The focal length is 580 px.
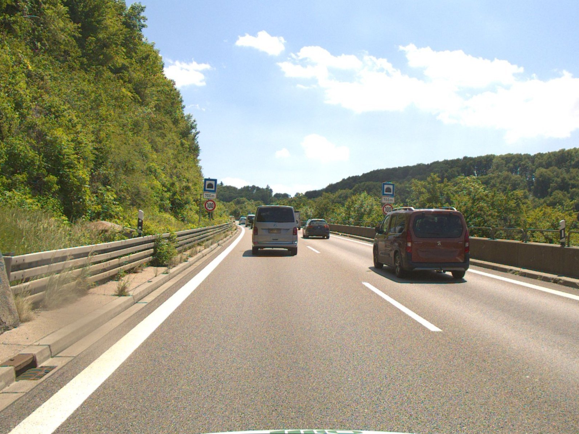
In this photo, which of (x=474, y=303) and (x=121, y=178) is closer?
(x=474, y=303)

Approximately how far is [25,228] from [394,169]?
31.1 metres

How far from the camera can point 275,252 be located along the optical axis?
81.7ft

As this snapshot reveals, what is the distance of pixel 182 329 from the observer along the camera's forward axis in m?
7.85

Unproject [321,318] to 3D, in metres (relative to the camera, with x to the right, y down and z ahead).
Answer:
(0.48, 1.46, 8.83)

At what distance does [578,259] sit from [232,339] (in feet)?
36.1

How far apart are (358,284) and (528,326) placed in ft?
17.3

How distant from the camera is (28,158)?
15747mm

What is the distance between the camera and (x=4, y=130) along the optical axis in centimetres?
1521

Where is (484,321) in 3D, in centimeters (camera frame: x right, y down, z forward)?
(295, 151, 888)

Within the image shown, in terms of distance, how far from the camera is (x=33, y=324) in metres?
7.24

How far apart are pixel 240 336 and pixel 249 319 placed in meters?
1.30

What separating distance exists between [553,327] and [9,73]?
15919mm

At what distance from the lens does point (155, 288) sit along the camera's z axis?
1212 centimetres

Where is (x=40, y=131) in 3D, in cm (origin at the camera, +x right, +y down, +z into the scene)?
(-746, -246, 1742)

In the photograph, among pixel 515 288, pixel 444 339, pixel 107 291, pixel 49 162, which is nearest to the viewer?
pixel 444 339

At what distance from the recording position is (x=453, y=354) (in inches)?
258

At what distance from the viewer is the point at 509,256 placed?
1889cm

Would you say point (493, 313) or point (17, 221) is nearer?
point (493, 313)

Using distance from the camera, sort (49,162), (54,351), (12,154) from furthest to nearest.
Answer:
(49,162) → (12,154) → (54,351)

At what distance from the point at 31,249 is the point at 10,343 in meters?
2.78

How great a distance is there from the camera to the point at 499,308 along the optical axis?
10149 mm

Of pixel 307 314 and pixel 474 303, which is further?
pixel 474 303
